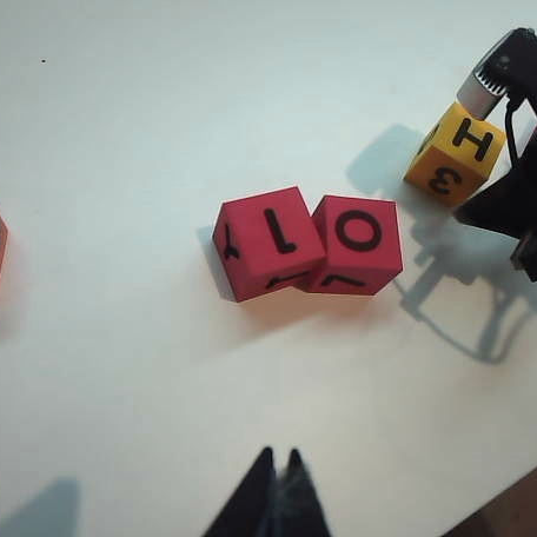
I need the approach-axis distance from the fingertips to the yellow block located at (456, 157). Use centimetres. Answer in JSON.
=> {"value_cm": 31.3}
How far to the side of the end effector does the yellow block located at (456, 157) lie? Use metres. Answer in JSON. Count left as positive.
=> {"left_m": -0.097}
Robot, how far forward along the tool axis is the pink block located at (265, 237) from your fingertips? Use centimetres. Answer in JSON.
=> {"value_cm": 21.9}
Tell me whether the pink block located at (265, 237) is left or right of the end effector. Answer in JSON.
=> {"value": "left"}
